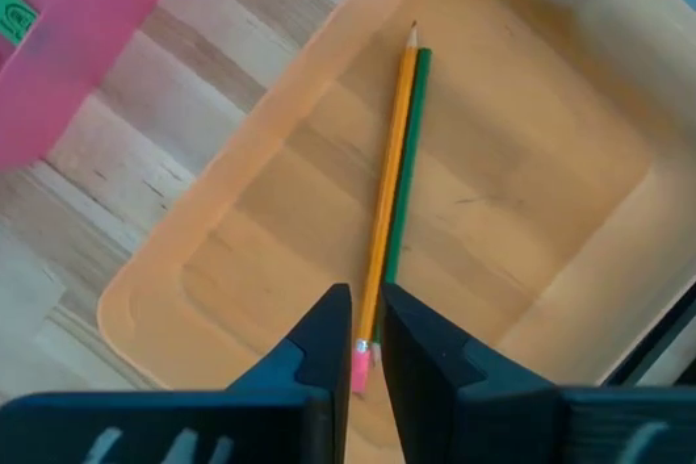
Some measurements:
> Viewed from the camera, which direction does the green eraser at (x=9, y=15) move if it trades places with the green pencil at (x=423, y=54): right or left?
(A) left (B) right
(B)
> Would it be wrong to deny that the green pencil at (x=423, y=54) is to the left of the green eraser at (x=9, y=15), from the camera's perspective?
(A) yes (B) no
(B)
